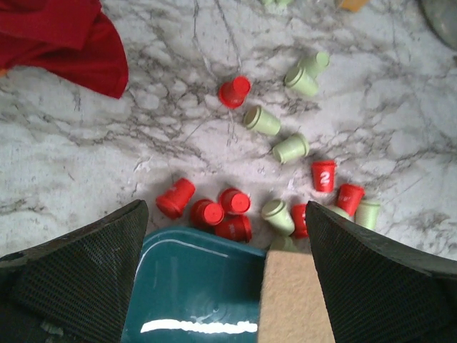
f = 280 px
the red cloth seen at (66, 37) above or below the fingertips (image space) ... above
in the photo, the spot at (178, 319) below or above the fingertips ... below
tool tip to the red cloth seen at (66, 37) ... 256 mm
